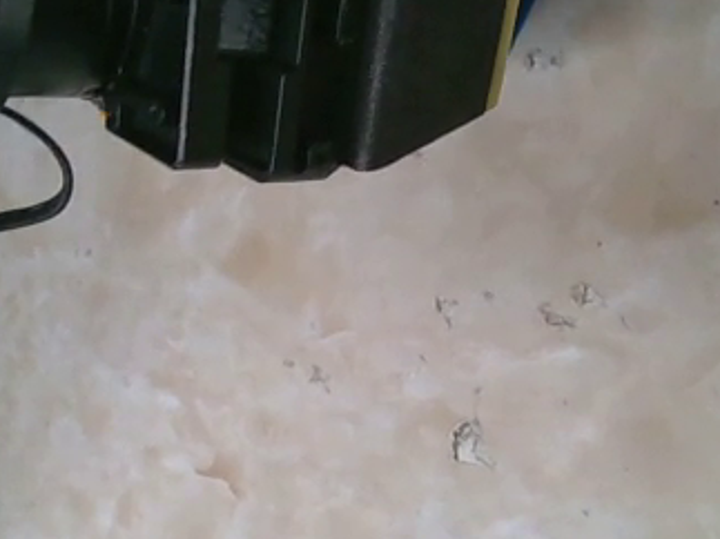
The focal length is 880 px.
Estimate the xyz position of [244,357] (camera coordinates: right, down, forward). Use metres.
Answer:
(-0.042, 0.032, 0.325)

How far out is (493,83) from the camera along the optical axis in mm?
198

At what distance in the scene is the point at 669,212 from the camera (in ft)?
0.738

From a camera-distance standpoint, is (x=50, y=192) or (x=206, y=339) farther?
(x=50, y=192)

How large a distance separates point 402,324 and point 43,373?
211 mm

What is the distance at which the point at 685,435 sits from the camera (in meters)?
0.215

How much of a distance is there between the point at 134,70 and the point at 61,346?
0.257 metres

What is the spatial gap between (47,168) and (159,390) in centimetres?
14.0

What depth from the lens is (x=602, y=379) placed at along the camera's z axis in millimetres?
232

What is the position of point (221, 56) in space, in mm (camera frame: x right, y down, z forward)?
(-25, -39, 164)

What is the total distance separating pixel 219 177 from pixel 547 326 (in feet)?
0.510

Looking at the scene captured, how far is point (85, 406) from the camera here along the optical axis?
0.388m

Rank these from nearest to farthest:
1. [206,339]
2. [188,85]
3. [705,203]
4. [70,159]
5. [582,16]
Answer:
1. [188,85]
2. [705,203]
3. [582,16]
4. [206,339]
5. [70,159]

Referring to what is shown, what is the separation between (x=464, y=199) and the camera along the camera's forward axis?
0.879 feet

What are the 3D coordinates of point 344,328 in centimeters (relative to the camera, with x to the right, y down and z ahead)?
(-0.5, 2.0, 29.4)

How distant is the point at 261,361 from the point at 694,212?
162 millimetres

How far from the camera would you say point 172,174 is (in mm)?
365

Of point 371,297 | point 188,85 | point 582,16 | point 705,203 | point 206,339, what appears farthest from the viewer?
point 206,339

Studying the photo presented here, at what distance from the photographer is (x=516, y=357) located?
9.83 inches

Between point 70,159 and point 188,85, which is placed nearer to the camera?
point 188,85

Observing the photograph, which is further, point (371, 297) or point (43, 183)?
point (43, 183)

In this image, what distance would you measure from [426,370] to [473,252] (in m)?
0.039

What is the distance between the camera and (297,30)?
16.4 centimetres
